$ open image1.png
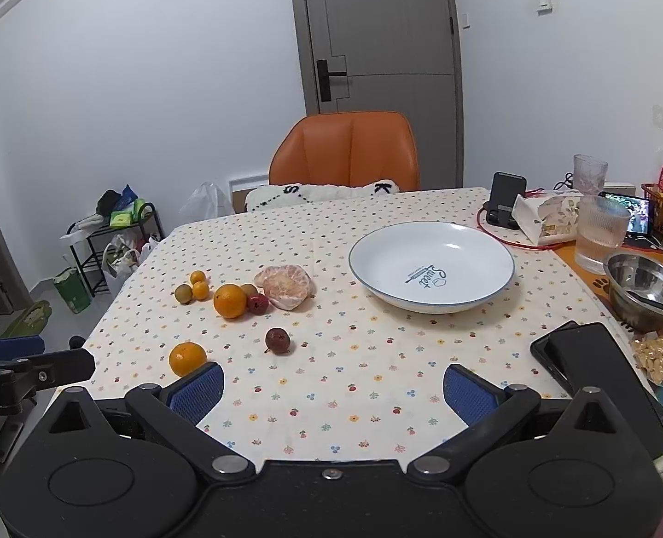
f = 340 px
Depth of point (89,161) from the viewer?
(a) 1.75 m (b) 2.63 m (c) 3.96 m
a
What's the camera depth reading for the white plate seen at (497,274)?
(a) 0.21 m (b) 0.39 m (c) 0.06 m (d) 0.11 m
b
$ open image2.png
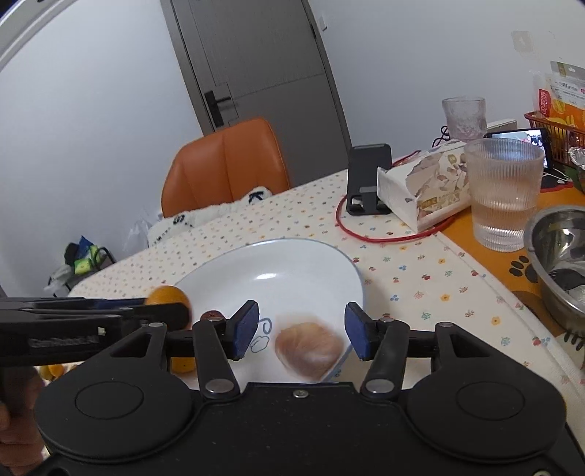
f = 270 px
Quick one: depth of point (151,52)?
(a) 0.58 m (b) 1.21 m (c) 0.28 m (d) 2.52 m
b
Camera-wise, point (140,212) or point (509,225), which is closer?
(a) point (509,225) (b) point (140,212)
a
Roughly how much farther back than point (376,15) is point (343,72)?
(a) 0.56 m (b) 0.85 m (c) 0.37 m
a
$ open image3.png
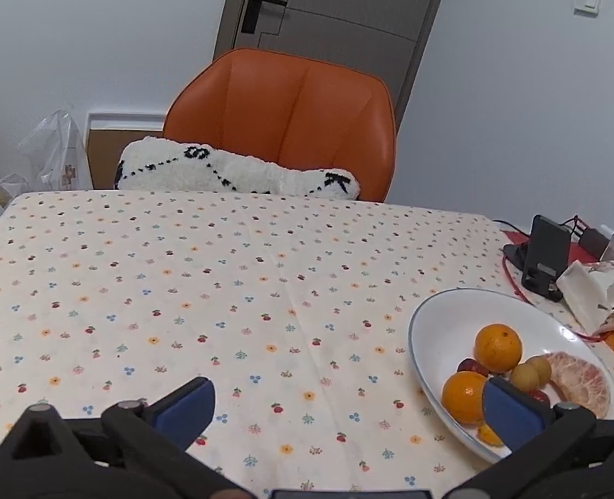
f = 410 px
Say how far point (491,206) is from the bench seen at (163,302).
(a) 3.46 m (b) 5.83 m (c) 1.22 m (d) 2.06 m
c
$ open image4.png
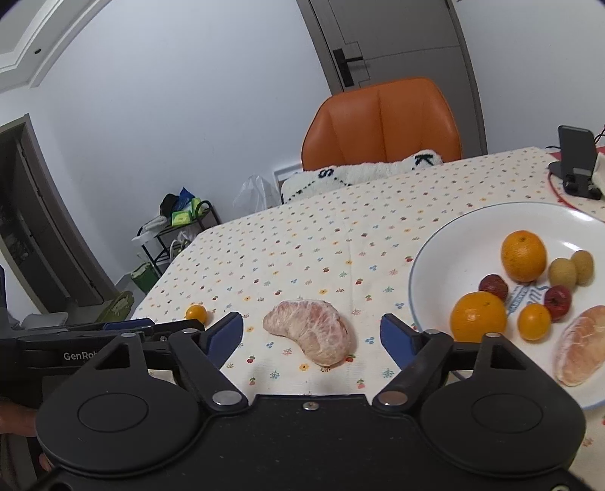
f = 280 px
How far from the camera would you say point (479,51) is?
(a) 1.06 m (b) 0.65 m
a
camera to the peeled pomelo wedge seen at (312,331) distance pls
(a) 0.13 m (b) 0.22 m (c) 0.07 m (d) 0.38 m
b
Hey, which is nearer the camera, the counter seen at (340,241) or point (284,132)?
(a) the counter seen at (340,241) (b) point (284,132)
a
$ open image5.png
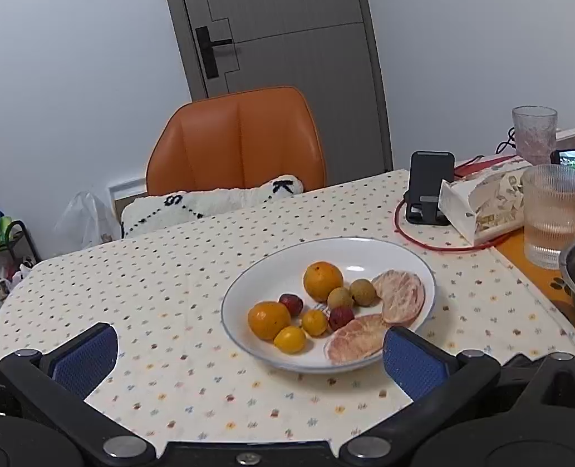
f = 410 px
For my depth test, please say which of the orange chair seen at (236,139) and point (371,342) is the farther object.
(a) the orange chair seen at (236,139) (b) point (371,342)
a
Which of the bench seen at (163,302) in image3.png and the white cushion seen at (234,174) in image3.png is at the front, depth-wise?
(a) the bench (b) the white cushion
a
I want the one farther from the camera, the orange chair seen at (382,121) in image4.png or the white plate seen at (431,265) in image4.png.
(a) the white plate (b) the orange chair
b
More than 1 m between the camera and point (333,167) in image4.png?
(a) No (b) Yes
a
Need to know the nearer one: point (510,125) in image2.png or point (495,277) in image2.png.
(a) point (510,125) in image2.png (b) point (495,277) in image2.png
b
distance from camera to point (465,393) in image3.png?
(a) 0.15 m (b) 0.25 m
b
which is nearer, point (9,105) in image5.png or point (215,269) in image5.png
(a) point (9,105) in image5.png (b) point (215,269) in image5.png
b
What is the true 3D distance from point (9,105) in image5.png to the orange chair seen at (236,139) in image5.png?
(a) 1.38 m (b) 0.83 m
a
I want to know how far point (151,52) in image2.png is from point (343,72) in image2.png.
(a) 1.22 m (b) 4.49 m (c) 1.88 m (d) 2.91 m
a
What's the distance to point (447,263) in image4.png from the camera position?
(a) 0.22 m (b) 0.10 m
a
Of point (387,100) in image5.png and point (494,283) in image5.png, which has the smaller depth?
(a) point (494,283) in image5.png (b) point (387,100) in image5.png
a
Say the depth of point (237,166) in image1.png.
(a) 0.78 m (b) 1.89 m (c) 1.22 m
b
